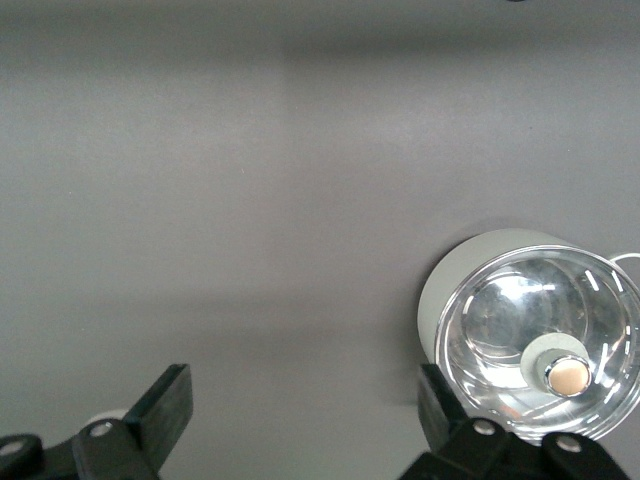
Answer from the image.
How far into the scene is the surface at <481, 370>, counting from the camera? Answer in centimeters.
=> Its depth is about 52.2cm.
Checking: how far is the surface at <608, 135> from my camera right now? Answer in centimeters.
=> I'd say 51.8cm.
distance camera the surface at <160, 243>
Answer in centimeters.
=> It's roughly 58.9cm from the lens.
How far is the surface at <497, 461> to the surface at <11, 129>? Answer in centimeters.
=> ~74.1cm
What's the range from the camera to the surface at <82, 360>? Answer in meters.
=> Roughly 0.628m.
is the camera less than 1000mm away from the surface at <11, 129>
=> Yes
